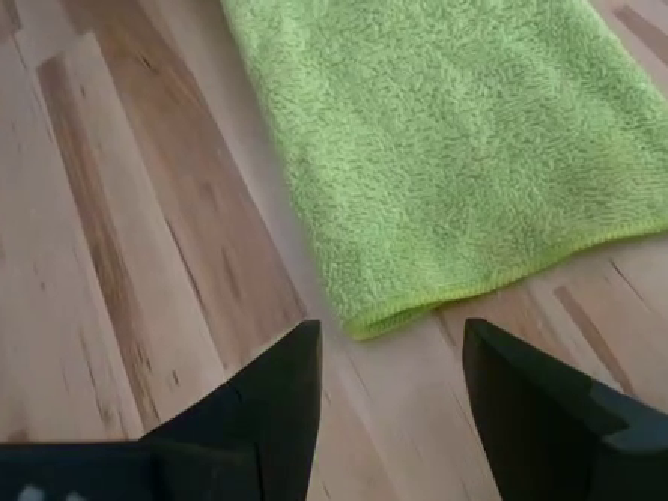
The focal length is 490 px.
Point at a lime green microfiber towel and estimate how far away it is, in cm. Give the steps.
Pixel: (488, 148)
Edge pixels: (283, 164), (627, 57)
Apparent size = √((627 - 283)² + (164 - 57)²) = 360 px
True size ≈ 15.9 cm
Depth = focal length · true size / apparent size = 490 · 15.9 / 360 = 21.6 cm
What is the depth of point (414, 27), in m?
0.24
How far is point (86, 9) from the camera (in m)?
0.31
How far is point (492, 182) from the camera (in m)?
0.20
